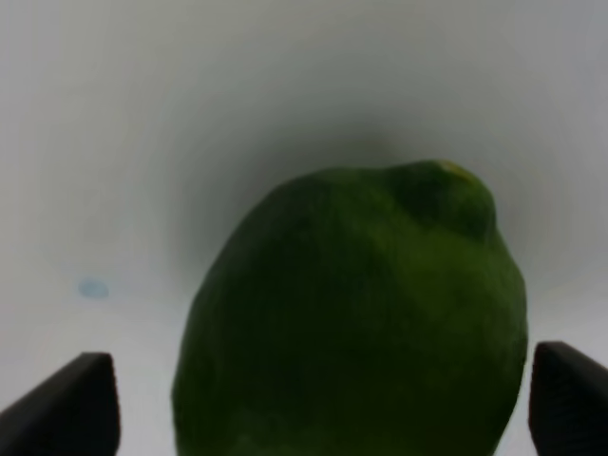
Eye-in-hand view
Q1. What's the camera's distance to the point at (116,213) (cm)?
A1. 14.8 centimeters

Q2. For the point at (414,427) and the point at (191,271), which is farther from the camera?
A2. The point at (191,271)

Q3. What's farther from the viewpoint: the point at (182,141) or the point at (153,370)?
A3. The point at (153,370)

Q4. Range to the point at (365,84) (cm)?
A4. 13.3 centimeters

Q5. From the point at (182,141), how far is the point at (365,84) (cm)?
A5. 4.6 centimeters

Q6. Estimate the true distance between the point at (116,213) and the point at (153,370). Answer in cm.
A6. 4.7 centimeters

